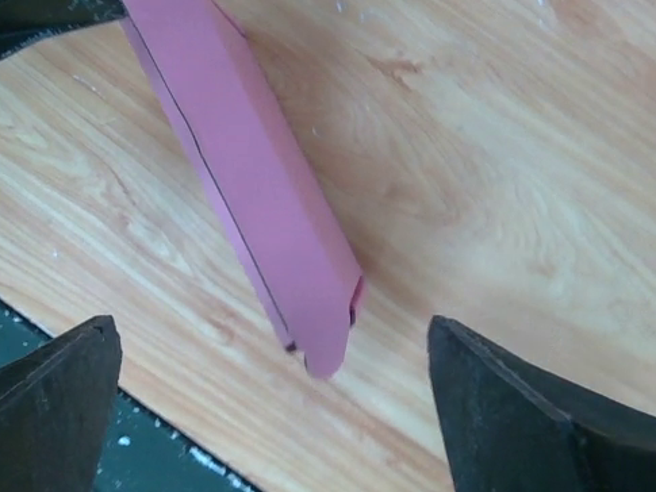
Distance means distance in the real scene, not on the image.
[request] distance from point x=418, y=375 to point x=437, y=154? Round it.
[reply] Approximately 4in.
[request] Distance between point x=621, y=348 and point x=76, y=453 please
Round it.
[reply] Approximately 9in.
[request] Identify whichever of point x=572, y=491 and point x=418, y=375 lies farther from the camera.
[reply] Point x=418, y=375.
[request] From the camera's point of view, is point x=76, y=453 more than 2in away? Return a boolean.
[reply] True
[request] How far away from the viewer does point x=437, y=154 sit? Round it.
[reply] Approximately 10in.
